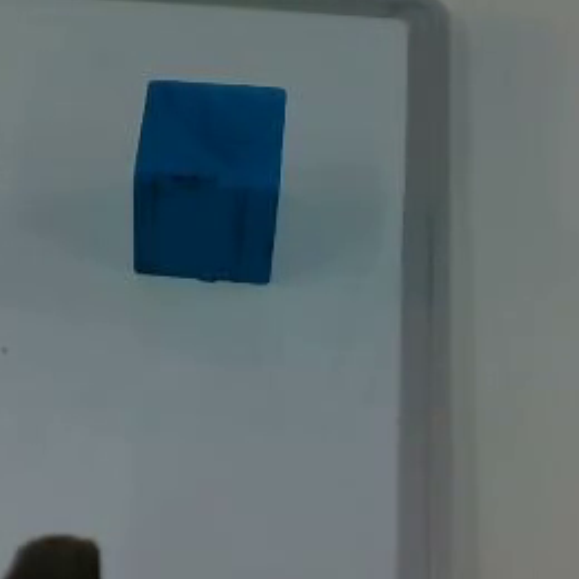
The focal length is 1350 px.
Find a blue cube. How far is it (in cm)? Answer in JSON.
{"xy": [212, 139], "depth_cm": 45.6}
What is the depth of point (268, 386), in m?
0.451
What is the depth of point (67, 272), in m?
0.487
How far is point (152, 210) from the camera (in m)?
0.459
